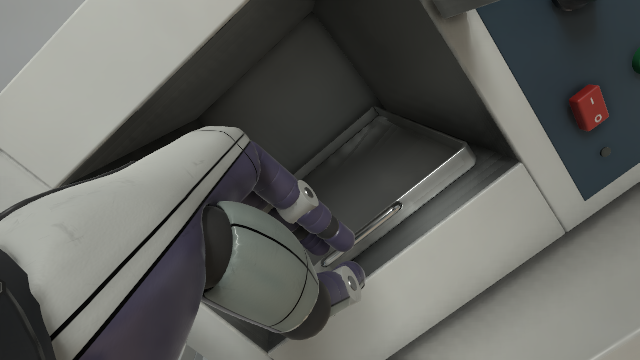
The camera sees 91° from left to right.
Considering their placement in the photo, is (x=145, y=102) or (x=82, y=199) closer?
(x=82, y=199)

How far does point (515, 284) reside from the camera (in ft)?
0.925

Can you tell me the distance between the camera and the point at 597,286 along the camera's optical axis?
238 mm

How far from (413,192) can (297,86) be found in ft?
1.151

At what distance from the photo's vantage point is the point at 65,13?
60.8 centimetres

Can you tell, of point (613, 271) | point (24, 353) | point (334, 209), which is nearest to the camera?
point (24, 353)

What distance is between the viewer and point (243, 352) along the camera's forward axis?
28.0cm

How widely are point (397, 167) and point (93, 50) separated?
0.296m

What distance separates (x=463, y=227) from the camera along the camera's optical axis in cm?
26.0

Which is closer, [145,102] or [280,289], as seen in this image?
[280,289]

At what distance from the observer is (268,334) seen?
305mm

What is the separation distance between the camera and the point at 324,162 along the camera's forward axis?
584mm

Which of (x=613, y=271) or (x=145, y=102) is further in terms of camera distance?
(x=613, y=271)

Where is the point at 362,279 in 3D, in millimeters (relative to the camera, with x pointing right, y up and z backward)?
(21, -50, -159)

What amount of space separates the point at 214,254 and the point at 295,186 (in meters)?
0.072

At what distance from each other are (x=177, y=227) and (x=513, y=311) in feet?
0.966

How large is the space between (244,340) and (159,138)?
26.3cm

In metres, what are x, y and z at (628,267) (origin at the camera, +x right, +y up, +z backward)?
(0.228, -0.065, -0.234)

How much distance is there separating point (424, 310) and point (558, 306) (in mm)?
101

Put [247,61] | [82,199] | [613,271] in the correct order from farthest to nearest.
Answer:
[247,61] > [613,271] > [82,199]

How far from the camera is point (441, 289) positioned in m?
0.278

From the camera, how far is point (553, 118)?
0.235 m

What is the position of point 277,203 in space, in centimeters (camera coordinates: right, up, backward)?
(-2.0, -1.1, -14.7)
